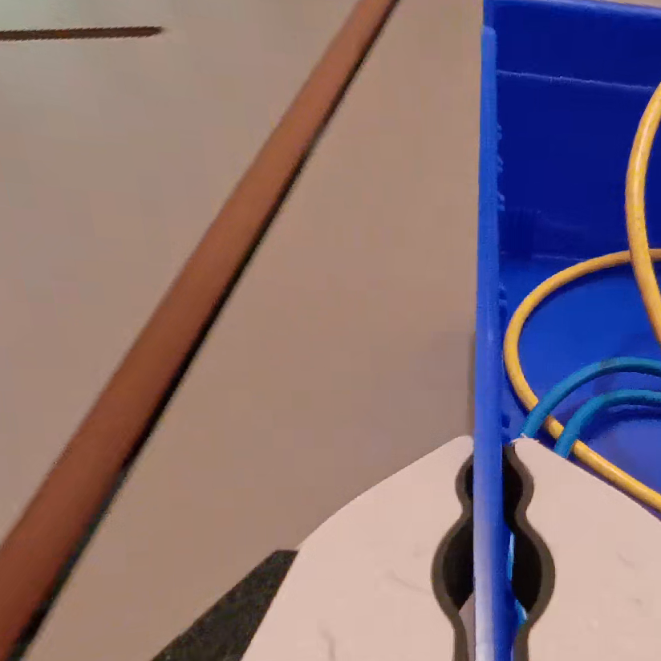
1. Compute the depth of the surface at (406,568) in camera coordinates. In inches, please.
About 3.4 in
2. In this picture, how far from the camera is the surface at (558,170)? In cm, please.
About 29.3 cm
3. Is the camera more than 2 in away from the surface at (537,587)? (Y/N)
Y
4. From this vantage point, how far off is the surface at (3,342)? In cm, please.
About 36.9 cm
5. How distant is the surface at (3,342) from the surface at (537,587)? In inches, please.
About 13.3 in
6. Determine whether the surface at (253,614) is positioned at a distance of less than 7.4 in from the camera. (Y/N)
Y
